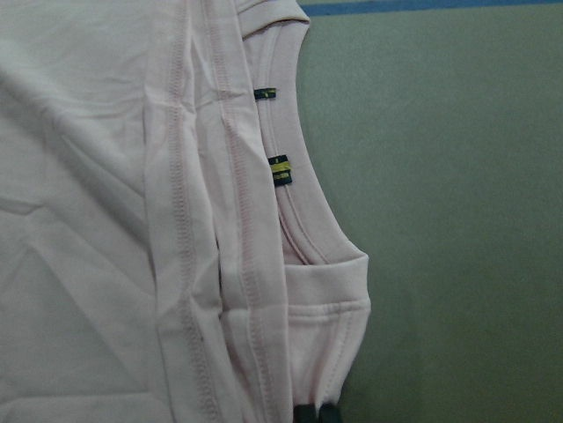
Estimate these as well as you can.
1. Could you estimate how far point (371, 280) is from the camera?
7.7 in
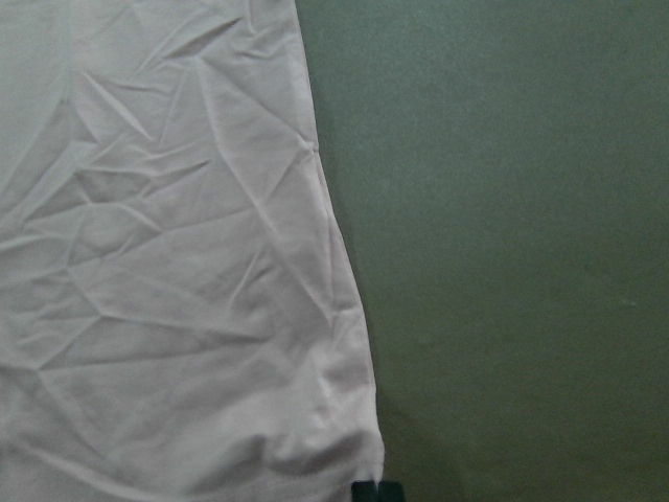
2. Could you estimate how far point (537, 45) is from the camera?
8.1 in
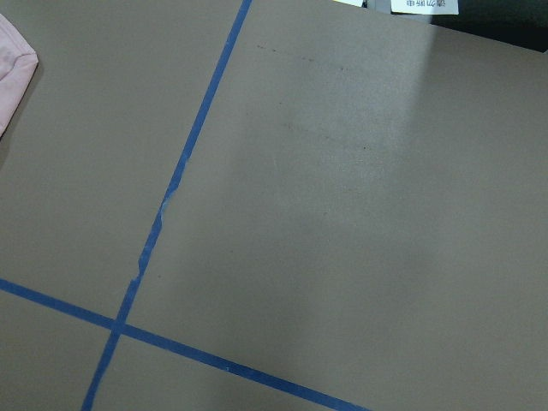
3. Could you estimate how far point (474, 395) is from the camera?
14.0 in
